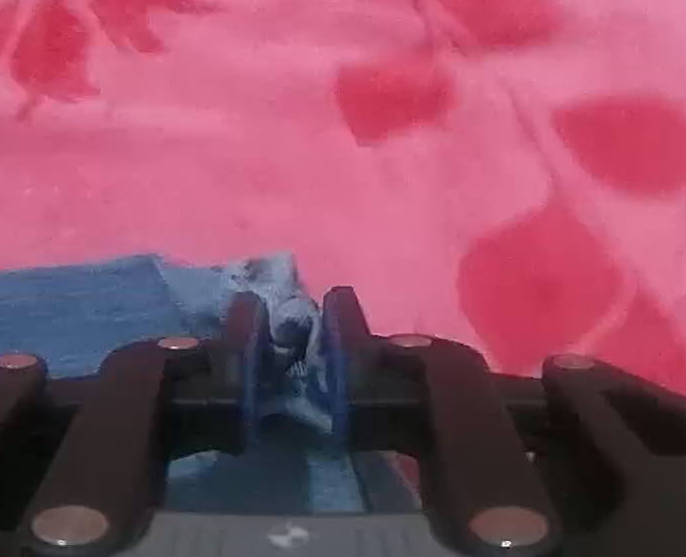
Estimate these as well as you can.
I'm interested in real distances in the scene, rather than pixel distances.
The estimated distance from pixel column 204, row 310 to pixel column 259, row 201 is 6 cm.
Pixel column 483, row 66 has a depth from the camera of 24 cm.
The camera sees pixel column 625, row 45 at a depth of 24 cm.
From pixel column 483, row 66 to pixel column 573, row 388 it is 18 cm.
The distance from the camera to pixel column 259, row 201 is 21 cm.
